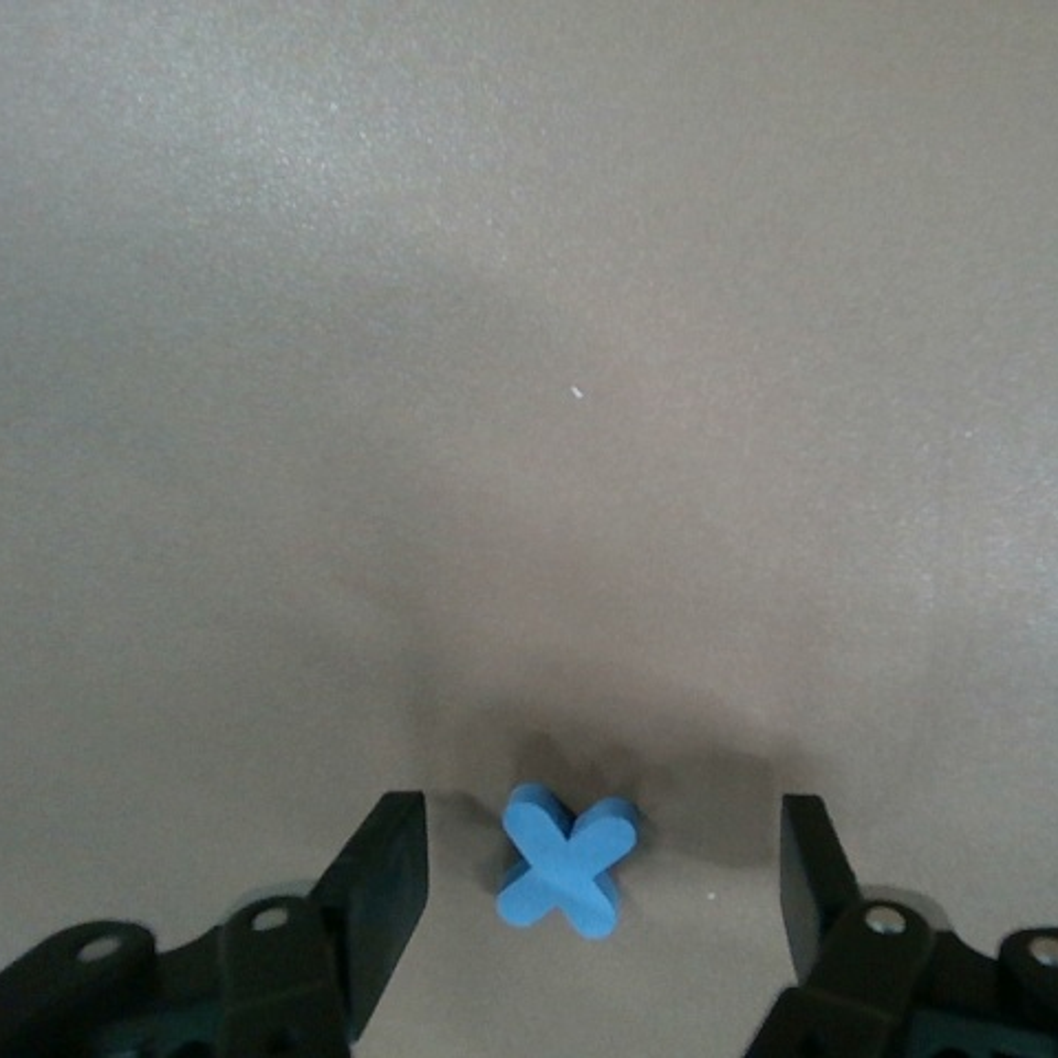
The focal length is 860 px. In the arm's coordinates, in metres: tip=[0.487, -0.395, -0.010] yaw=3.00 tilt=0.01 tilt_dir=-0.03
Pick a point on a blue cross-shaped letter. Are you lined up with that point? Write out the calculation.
Blue cross-shaped letter: at (567, 849)
Spot straight below the gripper: (601, 861)
Offset right in the picture ≈ -0.005 m
Offset up in the picture ≈ 0.007 m
Picture right, in the arm's axes = (cos(yaw), sin(yaw)) = (cos(3.00), sin(3.00)) = (-0.990, 0.141)
Picture up, in the arm's axes = (-sin(yaw), cos(yaw)) = (-0.141, -0.990)
Move = offset right × picture right + offset up × picture up = -0.005 × (-0.990, 0.141) + 0.007 × (-0.141, -0.990) = (0.004, -0.008) m
Goal = tip + move = (0.487, -0.395) + (0.004, -0.008) = (0.491, -0.403) m
Distance to move = √(0.004² + (-0.008)²) = 0.009 m
Lined up (within 0.02 m)? 0.009 < 0.02, so yes
